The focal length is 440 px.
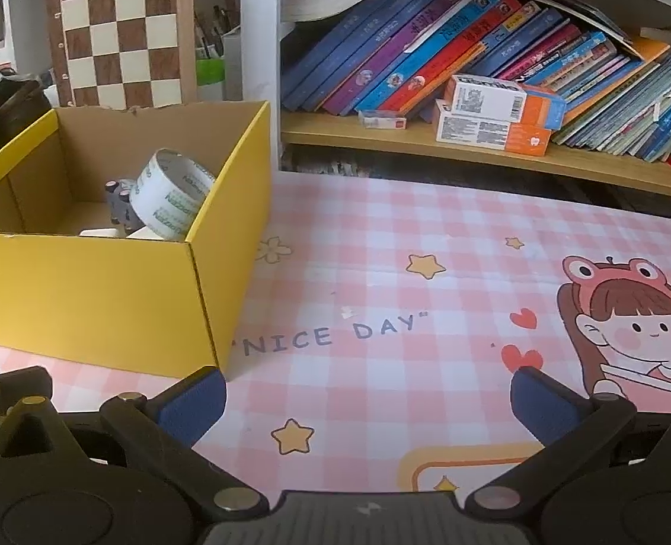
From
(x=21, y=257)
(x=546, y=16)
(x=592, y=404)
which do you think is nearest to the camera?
(x=592, y=404)

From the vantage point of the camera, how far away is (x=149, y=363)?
0.899 ft

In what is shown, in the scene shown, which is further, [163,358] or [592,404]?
[163,358]

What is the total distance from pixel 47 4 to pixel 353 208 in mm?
389

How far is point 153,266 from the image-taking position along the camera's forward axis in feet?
0.713

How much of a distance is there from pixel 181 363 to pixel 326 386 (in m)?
0.097

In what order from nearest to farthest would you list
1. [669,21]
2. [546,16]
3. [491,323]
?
[491,323] < [546,16] < [669,21]

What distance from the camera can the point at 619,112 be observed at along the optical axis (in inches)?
19.79

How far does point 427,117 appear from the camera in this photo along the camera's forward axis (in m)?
0.545

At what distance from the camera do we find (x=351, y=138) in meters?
0.506

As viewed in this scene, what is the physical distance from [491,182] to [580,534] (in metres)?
0.594

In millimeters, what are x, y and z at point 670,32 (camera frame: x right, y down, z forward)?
(517, -378, 465)

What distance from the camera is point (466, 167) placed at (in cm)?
60.3

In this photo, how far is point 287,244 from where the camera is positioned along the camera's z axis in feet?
1.333

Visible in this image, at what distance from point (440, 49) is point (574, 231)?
0.276m

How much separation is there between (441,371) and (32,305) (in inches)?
11.28

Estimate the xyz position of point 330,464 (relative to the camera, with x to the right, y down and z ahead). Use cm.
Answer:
(-0.4, 11.4, 24.7)

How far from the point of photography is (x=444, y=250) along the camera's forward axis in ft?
1.347

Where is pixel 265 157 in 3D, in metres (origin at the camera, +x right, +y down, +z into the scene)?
(-0.065, -0.104, 0.391)

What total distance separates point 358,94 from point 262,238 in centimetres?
24.9

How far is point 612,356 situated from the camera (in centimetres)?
31.1

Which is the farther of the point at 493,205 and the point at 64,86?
the point at 493,205

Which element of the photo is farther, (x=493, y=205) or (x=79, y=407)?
(x=493, y=205)
